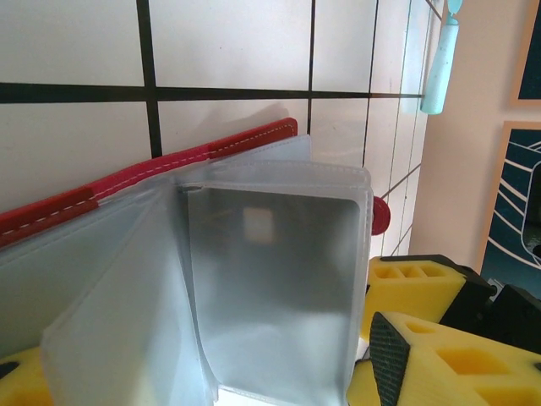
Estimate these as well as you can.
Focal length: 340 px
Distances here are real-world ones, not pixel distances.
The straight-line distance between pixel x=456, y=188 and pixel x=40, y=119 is 59.9 centimeters.
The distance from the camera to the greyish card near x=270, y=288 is 9.9 centimeters.
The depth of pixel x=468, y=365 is 7.0 centimeters.
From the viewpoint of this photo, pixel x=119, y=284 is 8.3 centimeters away.
